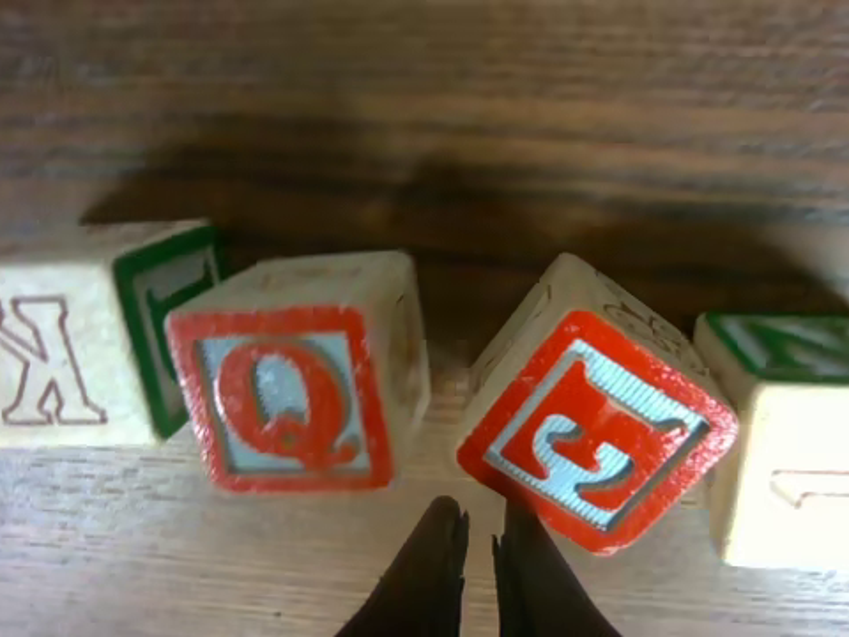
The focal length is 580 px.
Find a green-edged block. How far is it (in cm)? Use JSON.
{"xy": [795, 347], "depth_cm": 8.6}
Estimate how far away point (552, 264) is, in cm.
10.2
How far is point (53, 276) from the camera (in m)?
0.078
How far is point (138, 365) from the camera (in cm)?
8.4
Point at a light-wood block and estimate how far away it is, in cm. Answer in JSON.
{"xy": [833, 480], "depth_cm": 7.8}
